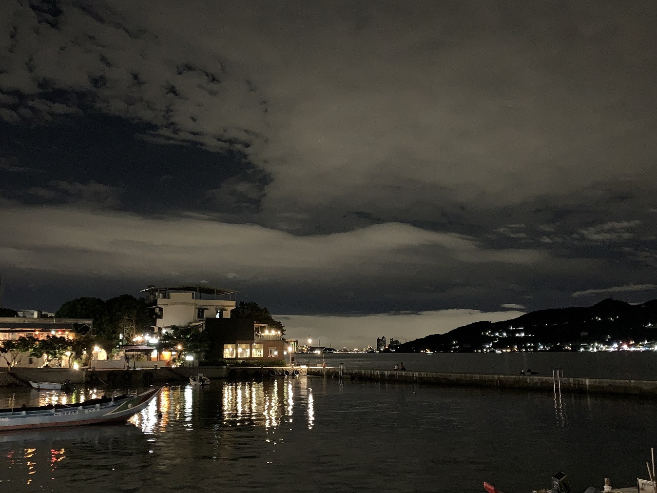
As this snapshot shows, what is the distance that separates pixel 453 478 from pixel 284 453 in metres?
8.55

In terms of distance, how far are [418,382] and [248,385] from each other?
22.9 m

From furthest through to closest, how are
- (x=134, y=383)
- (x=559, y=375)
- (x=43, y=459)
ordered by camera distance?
(x=134, y=383)
(x=559, y=375)
(x=43, y=459)

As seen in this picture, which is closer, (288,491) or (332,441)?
(288,491)

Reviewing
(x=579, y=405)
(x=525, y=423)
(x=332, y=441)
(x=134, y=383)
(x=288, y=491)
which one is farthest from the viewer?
(x=134, y=383)

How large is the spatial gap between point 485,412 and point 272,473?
25217mm

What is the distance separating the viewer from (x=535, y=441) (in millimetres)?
29506

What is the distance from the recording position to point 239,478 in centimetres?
2086

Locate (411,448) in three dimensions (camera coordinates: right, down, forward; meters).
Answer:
(4.26, 10.42, 27.19)

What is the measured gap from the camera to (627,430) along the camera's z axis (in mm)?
33411

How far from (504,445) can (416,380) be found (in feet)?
143

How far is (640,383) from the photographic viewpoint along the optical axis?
167 feet

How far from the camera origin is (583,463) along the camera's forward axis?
79.3 feet

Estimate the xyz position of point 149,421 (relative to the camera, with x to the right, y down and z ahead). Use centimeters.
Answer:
(-1282, 1256, 3720)

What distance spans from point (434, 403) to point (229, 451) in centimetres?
2708

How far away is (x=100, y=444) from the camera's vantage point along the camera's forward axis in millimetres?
28644

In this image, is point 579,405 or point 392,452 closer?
point 392,452

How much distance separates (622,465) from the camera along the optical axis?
24.1 meters

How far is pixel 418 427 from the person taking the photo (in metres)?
34.3

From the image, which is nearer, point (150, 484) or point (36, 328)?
point (150, 484)

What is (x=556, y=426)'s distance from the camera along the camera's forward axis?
115 ft

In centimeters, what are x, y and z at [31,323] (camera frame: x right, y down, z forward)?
(-4195, 1086, 7269)

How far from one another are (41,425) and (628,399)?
48.4 meters
